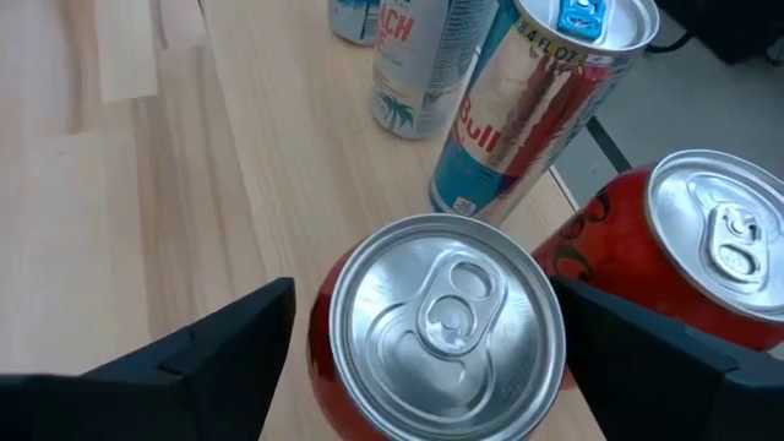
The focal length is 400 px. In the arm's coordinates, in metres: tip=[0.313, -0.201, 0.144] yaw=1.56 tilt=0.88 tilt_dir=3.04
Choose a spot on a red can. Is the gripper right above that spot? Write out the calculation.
Red can: at (442, 320)
Going straight down, the gripper lands at: (427, 290)
Error right in the picture ≈ -0.001 m
Error up in the picture ≈ -0.013 m
Picture right, in the arm's axes = (cos(yaw), sin(yaw)) = (cos(1.56), sin(1.56)) = (0.011, 1.000)
Picture up, in the arm's axes = (-sin(yaw), cos(yaw)) = (-1.000, 0.011)
Move = error right * picture right + error up * picture up = -0.001 * (0.011, 1.000) + (-0.013) * (-1.000, 0.011) = (0.013, -0.001) m
New position = tip + move = (0.313, -0.201) + (0.013, -0.001) = (0.326, -0.202) m
Distance to move = sqrt(0.013^2 + (-0.001)^2) = 0.013 m
Lined up (within 0.02 m)? 0.013 < 0.02, so yes
